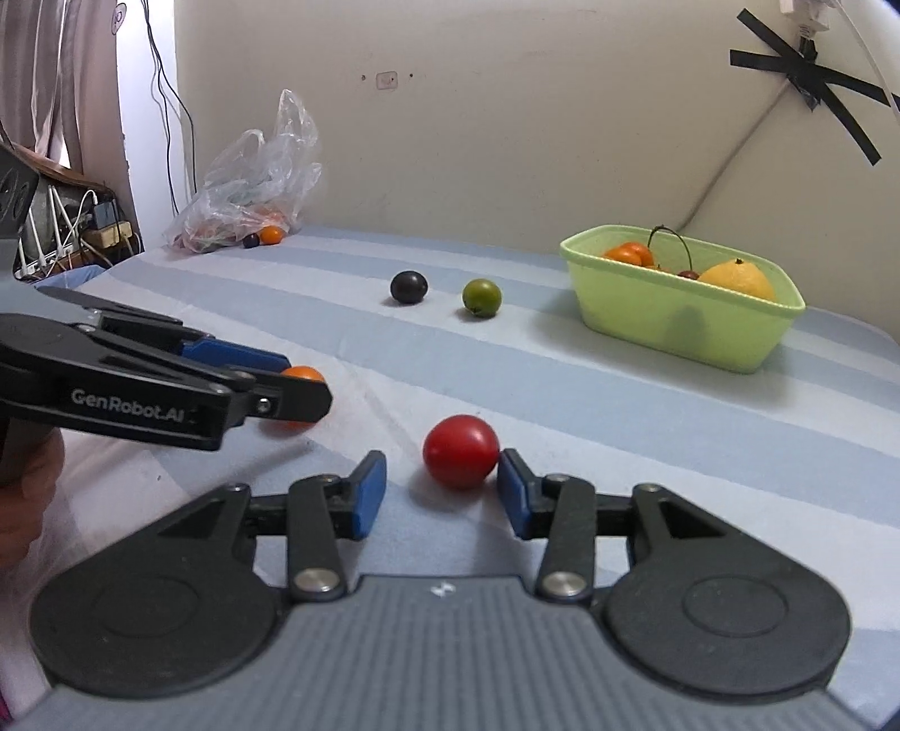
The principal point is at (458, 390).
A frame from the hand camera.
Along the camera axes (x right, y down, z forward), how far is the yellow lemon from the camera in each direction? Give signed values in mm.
(184, -54, 208)
